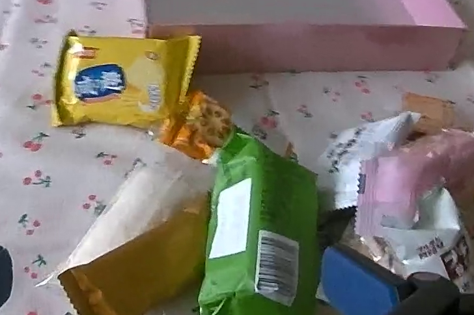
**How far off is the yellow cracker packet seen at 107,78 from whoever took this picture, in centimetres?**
I'd estimate 29.9 cm.

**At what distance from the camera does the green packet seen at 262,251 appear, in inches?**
8.0 in from the camera.

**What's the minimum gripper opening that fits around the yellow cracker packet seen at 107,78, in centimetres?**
5.5 cm

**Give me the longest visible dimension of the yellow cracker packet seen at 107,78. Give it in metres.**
I'd guess 0.087 m.

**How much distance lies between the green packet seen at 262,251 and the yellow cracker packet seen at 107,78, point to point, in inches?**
Just about 5.9 in.

